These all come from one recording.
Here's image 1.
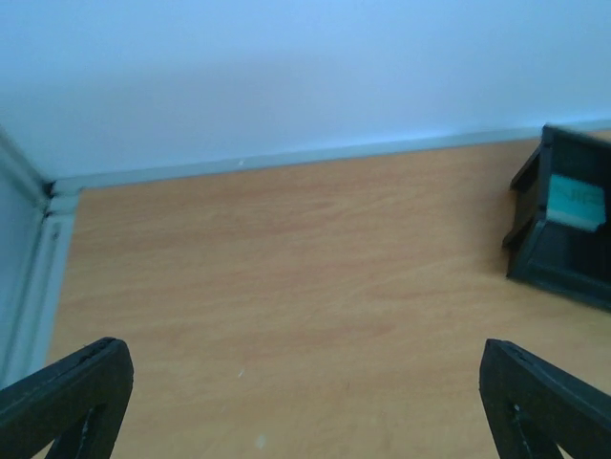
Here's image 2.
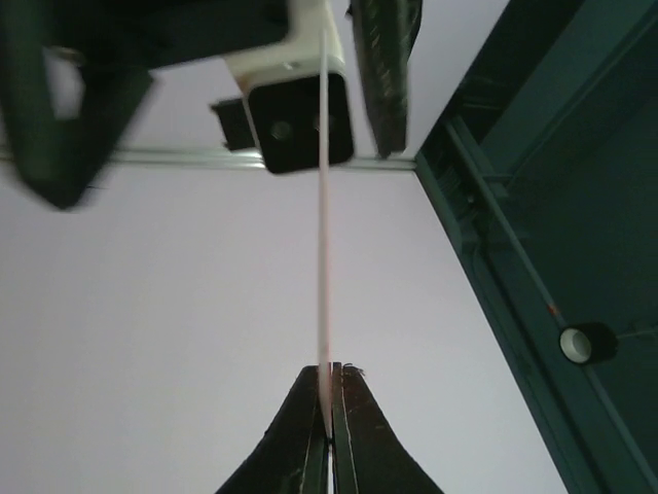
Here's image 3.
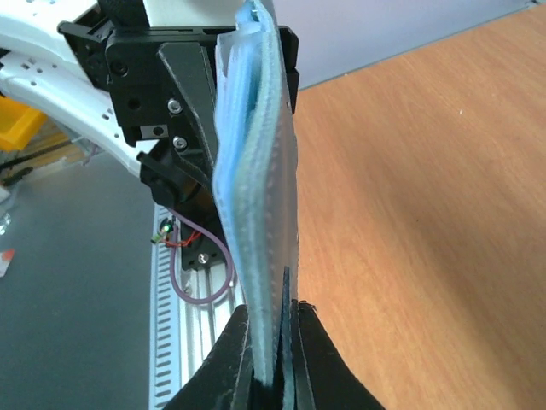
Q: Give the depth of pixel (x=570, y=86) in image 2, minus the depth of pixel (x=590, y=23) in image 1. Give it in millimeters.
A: 1827 mm.
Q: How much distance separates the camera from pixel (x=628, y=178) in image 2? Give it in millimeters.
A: 1996 mm.
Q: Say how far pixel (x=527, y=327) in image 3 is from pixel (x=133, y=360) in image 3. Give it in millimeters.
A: 444 mm.
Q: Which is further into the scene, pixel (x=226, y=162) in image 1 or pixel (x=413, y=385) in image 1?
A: Pixel (x=226, y=162) in image 1.
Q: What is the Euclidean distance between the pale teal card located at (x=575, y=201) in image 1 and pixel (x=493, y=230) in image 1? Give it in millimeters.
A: 103 mm.
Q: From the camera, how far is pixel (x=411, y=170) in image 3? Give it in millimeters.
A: 482 mm.
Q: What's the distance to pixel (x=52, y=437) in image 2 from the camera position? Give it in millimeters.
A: 480 mm.
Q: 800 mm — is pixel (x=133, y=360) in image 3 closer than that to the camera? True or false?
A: True.
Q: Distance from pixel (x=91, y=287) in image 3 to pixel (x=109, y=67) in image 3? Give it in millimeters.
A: 449 mm.
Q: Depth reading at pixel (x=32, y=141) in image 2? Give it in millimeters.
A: 87 mm.
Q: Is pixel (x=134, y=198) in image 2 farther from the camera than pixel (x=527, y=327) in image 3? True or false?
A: True.
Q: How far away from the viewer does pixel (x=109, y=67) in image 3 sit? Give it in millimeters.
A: 156 mm.
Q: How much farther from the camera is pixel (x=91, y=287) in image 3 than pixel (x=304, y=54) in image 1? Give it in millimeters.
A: 116 mm.
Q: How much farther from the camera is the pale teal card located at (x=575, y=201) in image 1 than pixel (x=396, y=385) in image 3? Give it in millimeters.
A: 99 mm.
